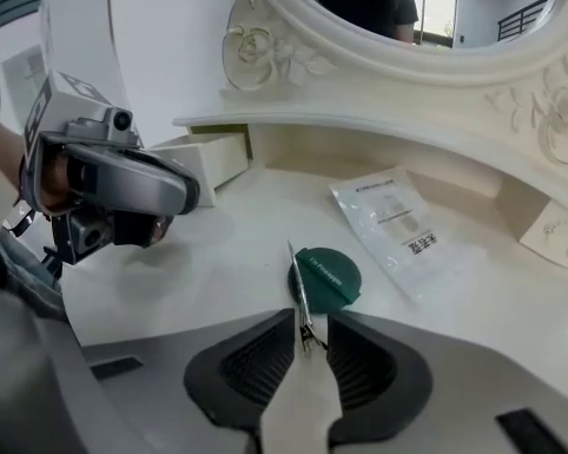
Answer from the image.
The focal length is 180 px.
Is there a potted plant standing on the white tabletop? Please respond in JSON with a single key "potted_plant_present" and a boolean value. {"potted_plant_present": false}
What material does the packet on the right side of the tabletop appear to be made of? The packet appears to be made of clear plastic.
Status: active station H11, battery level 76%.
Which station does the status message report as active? The status message reports station H11 as active.
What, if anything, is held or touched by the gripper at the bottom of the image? The gripper appears to be holding a thin, silvery, pointed object between its black fingers.
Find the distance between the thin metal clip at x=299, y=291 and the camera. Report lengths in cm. 12.5
